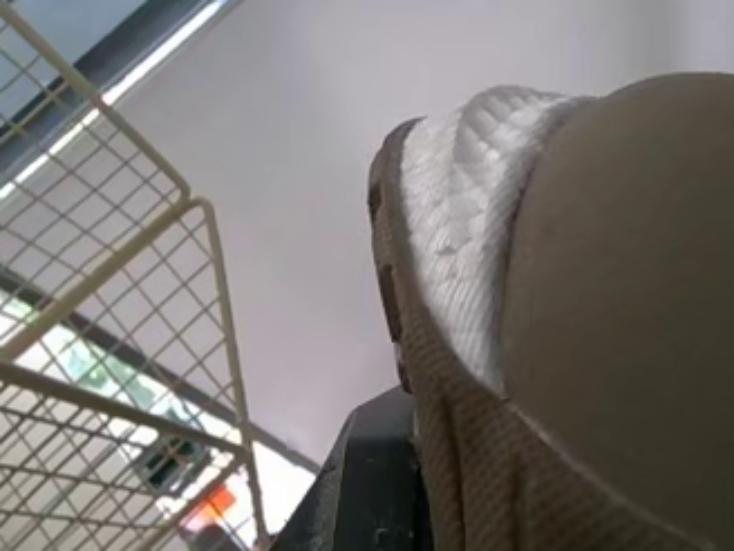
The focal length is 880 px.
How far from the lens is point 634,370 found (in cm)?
5.9

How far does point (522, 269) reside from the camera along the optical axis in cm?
6.6

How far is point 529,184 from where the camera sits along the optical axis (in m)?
0.073

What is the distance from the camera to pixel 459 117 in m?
0.082

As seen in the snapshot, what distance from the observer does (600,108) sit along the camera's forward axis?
7.6 cm

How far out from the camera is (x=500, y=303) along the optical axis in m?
0.065

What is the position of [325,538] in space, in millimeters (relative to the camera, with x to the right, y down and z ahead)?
(-3, 20, 68)

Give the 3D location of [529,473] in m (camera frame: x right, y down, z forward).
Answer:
(0.011, 0.013, 0.057)

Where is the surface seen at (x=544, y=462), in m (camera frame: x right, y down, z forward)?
(0.012, 0.012, 0.056)

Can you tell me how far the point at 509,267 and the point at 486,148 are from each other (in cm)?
1.4

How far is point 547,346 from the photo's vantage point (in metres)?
0.061

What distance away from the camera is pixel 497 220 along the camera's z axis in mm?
71

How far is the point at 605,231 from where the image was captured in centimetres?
6.5
